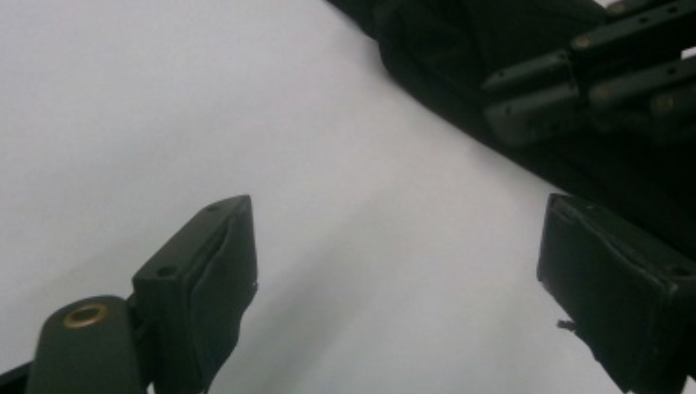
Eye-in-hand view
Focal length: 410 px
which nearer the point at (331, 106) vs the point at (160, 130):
point at (160, 130)
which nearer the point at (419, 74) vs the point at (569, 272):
point at (569, 272)
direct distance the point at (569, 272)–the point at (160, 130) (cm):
15.4
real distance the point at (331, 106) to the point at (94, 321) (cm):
14.9
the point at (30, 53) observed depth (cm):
17.2
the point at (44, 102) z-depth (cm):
16.1
